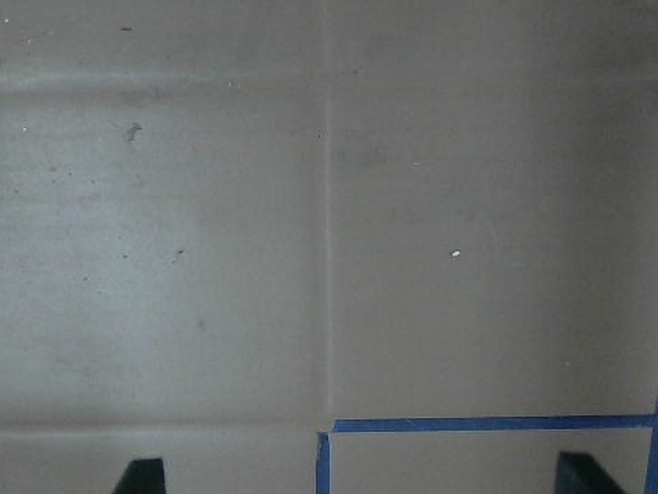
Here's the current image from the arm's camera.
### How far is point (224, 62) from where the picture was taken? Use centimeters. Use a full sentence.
Point (224, 62) is at a depth of 38.4 cm.

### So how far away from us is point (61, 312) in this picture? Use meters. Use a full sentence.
Measured from the camera, point (61, 312) is 0.418 m away.

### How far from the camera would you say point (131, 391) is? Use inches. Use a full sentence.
Point (131, 391) sits 17.0 in from the camera.

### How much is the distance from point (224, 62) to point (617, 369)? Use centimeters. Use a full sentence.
Point (224, 62) and point (617, 369) are 32.6 cm apart.

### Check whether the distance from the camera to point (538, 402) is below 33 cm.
No.

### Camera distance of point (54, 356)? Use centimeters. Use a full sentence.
From the viewpoint of this photo, point (54, 356) is 42.5 cm away.

